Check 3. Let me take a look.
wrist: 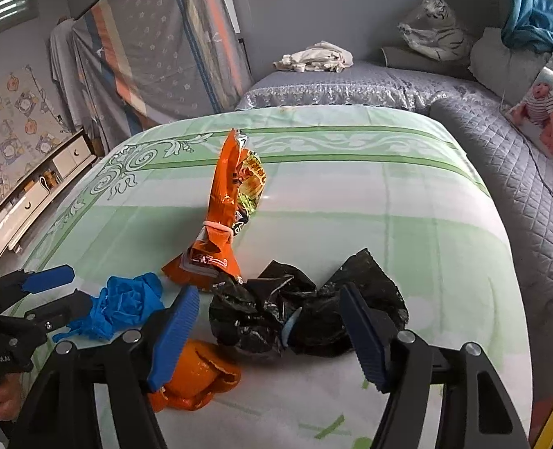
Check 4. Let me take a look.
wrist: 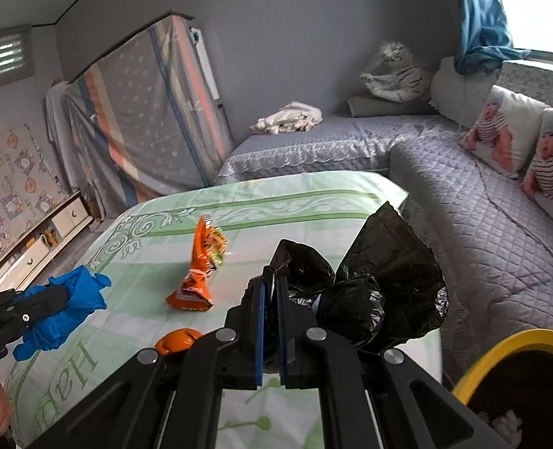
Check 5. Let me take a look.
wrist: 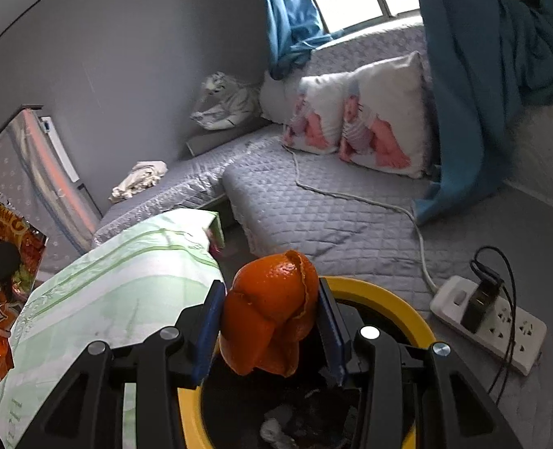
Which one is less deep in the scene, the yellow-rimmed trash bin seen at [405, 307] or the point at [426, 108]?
the yellow-rimmed trash bin seen at [405, 307]
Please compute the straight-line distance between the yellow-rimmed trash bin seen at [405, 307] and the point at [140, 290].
15.6 inches
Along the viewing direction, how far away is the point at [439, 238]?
16.2 inches
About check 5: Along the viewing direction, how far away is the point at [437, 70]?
18.7 inches
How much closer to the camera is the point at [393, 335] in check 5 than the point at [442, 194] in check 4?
15.2 inches
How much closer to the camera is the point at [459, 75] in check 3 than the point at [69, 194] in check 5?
12.2 inches
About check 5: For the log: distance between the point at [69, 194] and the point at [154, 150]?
34.2 inches
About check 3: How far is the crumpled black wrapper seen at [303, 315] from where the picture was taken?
5.2 inches
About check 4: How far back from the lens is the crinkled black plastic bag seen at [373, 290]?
4.2 inches
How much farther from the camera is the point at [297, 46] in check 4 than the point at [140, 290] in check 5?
52.5 inches
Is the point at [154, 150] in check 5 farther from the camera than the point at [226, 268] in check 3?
yes
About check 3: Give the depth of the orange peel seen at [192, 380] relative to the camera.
4.5 inches
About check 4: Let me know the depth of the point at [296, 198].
19.8 inches
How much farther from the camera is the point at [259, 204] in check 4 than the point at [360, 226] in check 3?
12.3 inches
